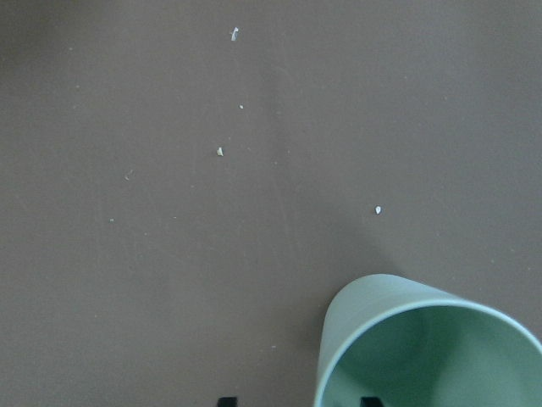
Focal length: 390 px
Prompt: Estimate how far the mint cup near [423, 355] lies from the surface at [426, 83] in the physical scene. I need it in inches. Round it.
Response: 5 inches

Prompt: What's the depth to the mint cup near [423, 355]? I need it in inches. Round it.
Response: 8 inches

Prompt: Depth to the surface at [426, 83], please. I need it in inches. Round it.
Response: 8 inches

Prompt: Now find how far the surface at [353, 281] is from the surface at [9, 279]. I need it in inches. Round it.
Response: 7 inches

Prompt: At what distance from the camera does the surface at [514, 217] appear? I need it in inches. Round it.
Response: 8 inches

